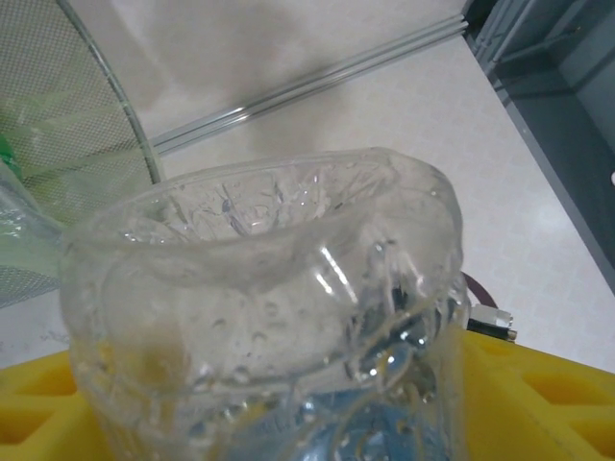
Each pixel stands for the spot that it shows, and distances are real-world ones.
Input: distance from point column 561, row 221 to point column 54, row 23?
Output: 35.5 inches
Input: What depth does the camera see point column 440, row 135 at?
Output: 32.9 inches
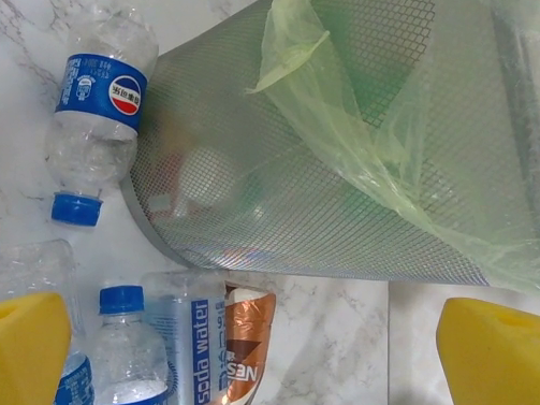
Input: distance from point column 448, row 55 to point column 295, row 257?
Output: 6.6 inches
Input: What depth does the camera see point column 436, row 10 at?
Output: 6.0 inches
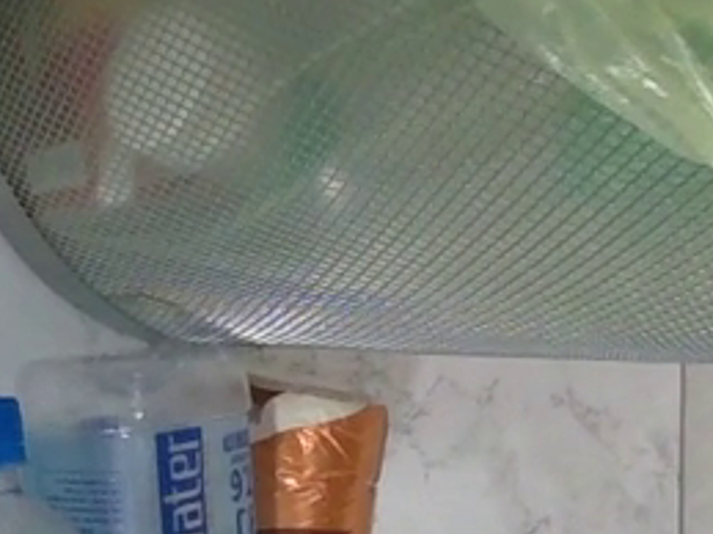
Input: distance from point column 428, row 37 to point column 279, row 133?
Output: 2.0 inches
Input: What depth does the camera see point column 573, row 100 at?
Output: 7.7 inches
